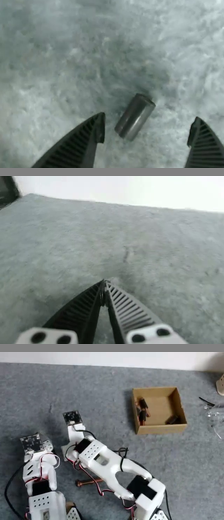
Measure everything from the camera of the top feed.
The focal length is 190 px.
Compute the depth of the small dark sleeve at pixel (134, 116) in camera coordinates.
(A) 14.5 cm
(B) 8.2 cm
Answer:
A
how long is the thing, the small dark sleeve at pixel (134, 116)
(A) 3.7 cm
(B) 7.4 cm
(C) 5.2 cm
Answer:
A
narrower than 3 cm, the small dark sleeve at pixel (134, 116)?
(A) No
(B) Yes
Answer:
B
